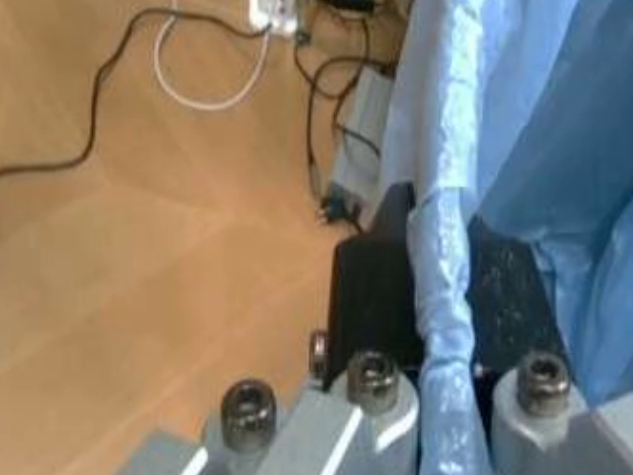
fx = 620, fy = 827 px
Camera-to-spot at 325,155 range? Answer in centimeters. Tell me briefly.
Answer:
Close to 114 centimetres.
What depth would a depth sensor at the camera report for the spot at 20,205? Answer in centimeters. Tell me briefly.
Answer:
About 94 centimetres from the camera.
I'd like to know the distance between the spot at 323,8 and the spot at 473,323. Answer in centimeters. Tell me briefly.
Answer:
Just about 128 centimetres.
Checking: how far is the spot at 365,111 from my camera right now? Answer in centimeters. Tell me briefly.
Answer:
Roughly 115 centimetres.
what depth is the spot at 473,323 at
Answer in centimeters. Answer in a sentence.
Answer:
That's 10 centimetres.
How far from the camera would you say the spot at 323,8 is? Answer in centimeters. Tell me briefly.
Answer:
132 centimetres or so.
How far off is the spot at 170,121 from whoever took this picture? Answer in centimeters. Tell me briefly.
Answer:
Close to 108 centimetres.
